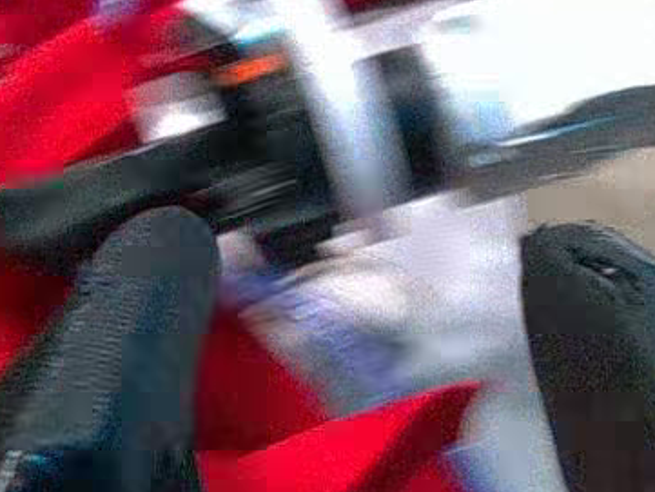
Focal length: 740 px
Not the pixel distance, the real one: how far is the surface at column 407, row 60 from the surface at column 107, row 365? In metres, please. about 0.156 m
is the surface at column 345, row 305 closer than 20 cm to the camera no
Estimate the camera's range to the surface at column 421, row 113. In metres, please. about 0.195 m
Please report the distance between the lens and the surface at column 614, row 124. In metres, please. about 0.196 m
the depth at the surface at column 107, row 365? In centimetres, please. about 6.4 cm
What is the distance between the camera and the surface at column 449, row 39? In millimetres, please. about 204 mm
